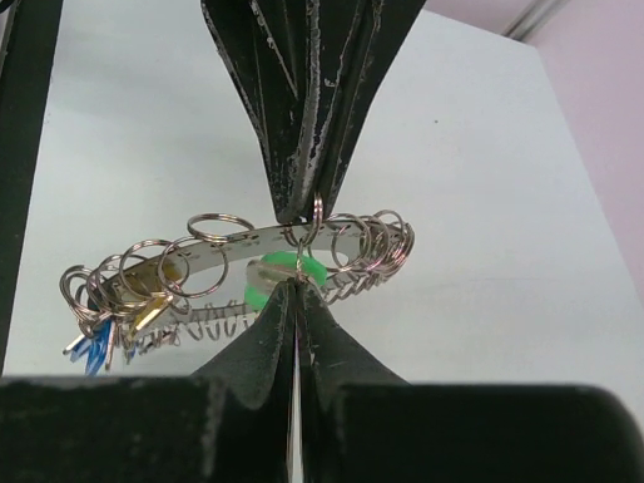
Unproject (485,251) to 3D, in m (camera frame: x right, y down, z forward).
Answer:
(0.181, 0.011, 0.552)

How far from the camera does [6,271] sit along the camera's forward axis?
1.110 ft

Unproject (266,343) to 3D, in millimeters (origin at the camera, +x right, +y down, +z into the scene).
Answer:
(-11, 20, 96)

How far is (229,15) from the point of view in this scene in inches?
6.12

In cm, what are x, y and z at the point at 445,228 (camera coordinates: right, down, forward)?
(13.4, -1.4, 54.1)

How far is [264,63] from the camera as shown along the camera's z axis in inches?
5.81

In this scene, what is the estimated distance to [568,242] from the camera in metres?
0.621

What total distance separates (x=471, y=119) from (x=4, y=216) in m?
0.543

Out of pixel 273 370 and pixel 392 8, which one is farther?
pixel 392 8

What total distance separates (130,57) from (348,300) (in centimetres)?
31.1

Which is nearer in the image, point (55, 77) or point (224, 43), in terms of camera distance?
point (224, 43)

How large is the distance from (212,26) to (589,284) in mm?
585

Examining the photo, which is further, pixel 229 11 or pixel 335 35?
pixel 229 11

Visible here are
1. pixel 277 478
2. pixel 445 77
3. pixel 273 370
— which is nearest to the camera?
pixel 277 478

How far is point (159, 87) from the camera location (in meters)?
0.459

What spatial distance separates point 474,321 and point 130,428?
1.645 feet

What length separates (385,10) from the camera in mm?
131

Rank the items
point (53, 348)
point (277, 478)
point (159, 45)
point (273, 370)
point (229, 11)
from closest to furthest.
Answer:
point (277, 478) → point (273, 370) → point (229, 11) → point (53, 348) → point (159, 45)

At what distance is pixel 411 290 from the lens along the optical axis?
19.05 inches

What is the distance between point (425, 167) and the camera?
570mm

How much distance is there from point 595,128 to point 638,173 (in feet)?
0.309

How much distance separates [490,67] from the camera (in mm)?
724

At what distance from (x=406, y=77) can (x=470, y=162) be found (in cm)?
13.6
